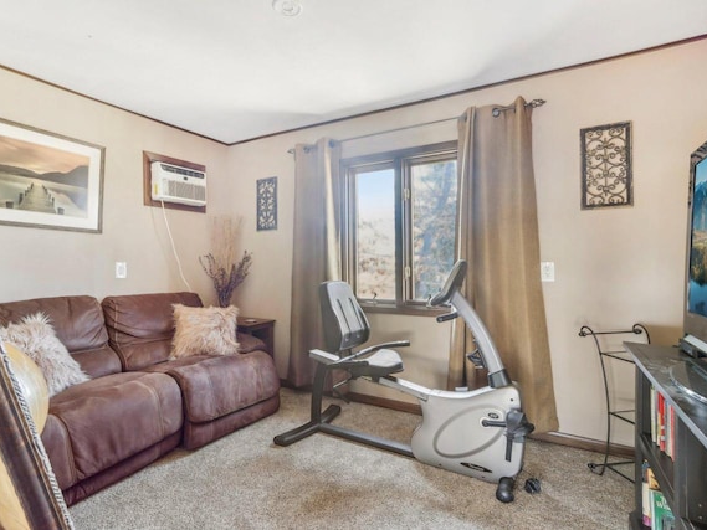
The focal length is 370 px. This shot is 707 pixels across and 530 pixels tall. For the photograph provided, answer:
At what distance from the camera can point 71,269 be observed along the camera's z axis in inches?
107

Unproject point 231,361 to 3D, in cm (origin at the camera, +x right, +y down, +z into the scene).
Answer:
(-86, 68, 263)

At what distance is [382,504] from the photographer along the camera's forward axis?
1.82 m

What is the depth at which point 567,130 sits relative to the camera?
2.41 meters

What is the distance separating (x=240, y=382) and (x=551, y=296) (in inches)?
85.9

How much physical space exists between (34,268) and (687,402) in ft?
11.4

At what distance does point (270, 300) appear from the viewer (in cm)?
365

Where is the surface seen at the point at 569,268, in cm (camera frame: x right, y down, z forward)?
(140, 2, 241)

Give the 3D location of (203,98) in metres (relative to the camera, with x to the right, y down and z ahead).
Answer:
(-1.15, -1.28, 2.85)

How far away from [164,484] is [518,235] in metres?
2.53

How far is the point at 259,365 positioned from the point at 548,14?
2.80 metres

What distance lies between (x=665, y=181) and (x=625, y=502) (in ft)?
5.76

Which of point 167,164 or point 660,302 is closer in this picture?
point 660,302

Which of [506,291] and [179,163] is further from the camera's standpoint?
[179,163]

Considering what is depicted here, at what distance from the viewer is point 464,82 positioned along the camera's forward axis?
103 inches

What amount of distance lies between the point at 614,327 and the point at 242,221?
3238mm

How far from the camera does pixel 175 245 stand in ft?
11.2

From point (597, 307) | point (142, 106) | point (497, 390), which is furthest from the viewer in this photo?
point (142, 106)

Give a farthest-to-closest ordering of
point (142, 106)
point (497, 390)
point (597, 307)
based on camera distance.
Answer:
1. point (142, 106)
2. point (597, 307)
3. point (497, 390)

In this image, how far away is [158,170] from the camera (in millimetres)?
3189

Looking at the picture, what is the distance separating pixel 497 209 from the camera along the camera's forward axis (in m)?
2.51

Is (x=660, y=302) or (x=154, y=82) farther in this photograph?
(x=154, y=82)

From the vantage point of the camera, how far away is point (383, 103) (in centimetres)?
297
